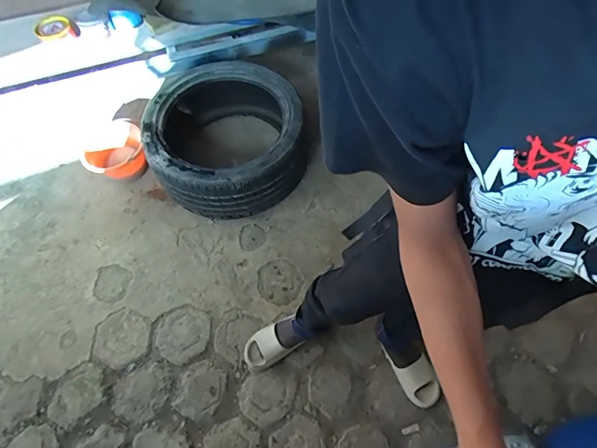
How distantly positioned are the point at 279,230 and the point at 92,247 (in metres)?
0.718

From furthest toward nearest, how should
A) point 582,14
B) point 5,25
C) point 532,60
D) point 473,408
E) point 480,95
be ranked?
point 5,25
point 473,408
point 480,95
point 532,60
point 582,14

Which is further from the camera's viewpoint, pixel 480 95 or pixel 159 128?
pixel 159 128

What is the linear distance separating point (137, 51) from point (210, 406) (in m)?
1.449

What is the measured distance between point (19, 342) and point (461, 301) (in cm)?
148.6

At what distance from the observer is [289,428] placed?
1.215 m

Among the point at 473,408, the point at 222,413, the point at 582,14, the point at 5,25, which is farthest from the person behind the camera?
the point at 5,25

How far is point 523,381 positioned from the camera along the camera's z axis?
1.276 meters

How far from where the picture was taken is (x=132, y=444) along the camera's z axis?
1.203 metres

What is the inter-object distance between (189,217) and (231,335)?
50.9 cm

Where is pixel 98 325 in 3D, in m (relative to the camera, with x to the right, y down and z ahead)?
(-0.693, 0.351, 1.381)

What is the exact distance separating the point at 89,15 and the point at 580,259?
63.83 inches

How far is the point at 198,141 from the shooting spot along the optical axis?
165.5cm

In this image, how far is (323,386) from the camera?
1268mm

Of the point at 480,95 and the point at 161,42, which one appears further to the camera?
the point at 161,42

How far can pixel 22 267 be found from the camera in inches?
56.44

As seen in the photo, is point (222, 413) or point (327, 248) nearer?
point (222, 413)

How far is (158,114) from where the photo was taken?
1.465m

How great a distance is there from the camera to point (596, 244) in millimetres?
332

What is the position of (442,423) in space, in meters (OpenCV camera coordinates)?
(0.442, 0.611, 1.226)

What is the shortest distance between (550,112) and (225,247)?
4.568 feet

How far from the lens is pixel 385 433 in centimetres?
121.8

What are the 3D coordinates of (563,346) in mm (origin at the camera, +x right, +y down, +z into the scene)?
(875, 403, 1317)
